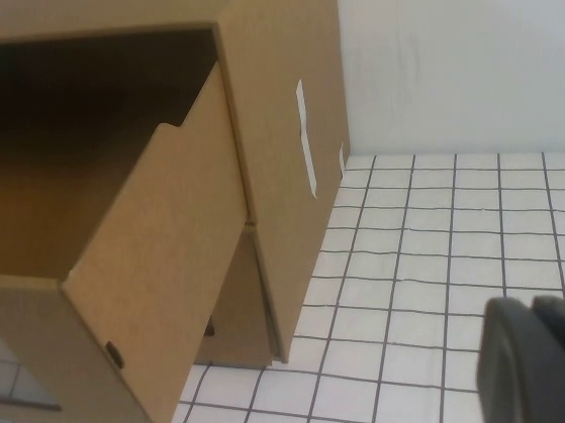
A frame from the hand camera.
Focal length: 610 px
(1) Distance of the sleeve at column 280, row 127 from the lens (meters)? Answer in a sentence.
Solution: The range from the camera to the sleeve at column 280, row 127 is 0.466 m.
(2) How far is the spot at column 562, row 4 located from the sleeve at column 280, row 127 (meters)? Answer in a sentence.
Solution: Measured in 3D, the distance from the spot at column 562, row 4 to the sleeve at column 280, row 127 is 0.345 m.
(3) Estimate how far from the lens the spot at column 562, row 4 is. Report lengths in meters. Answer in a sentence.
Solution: Relative to the camera, the spot at column 562, row 4 sits at a depth of 0.611 m.
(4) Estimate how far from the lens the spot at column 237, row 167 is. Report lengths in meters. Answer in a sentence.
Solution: In this image, the depth of the spot at column 237, row 167 is roughly 0.392 m.
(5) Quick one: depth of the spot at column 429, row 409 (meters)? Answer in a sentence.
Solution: The photo places the spot at column 429, row 409 at a depth of 0.443 m.
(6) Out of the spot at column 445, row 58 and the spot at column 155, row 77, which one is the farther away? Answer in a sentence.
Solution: In this photo, of the spot at column 445, row 58 and the spot at column 155, row 77, the more distant one is the spot at column 445, row 58.
